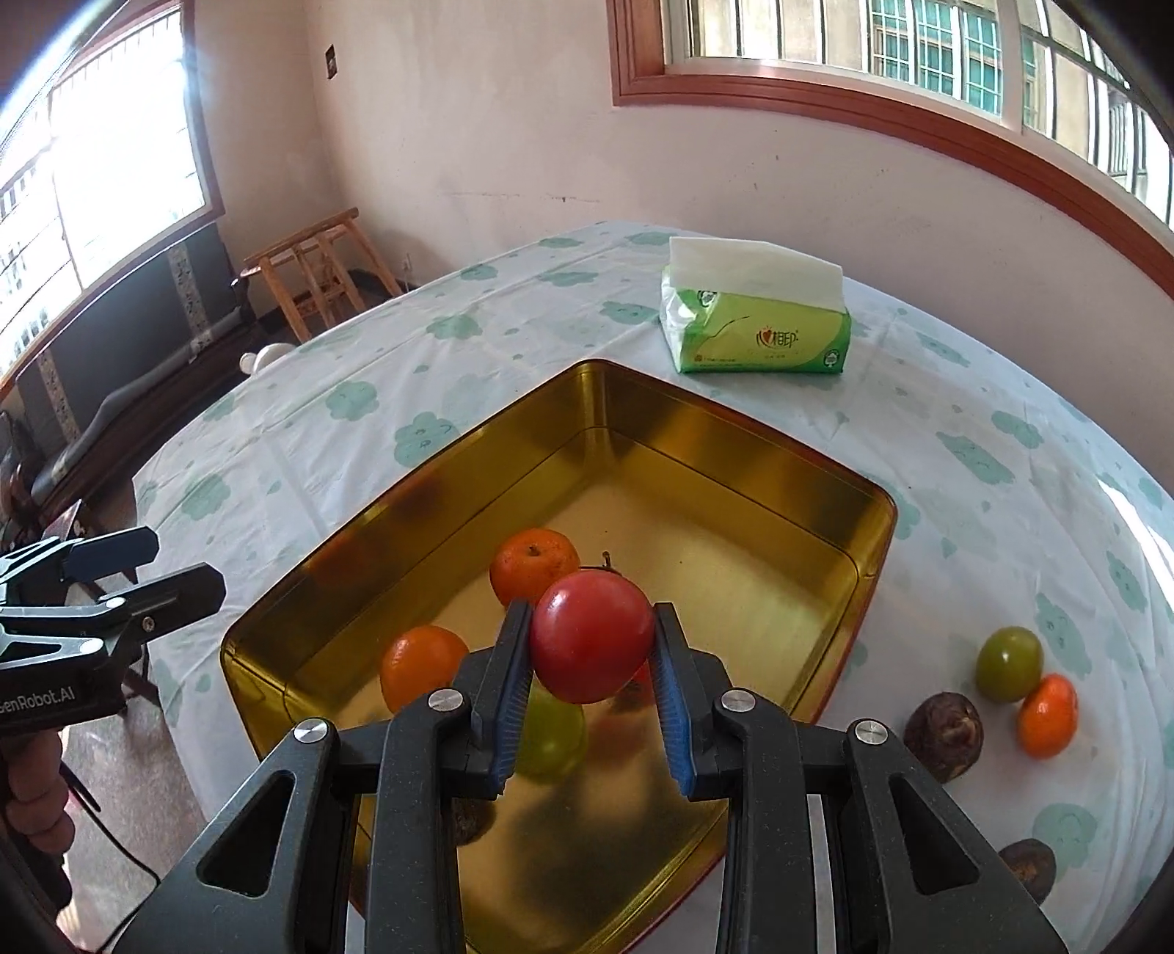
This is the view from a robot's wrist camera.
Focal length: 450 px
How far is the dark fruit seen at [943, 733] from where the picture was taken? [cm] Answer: 11.3 cm
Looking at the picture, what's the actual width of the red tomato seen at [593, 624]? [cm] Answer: 3.2 cm
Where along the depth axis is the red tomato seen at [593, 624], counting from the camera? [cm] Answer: 9.9 cm
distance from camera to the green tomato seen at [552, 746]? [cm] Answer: 12.7 cm
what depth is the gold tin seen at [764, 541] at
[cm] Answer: 20.8 cm
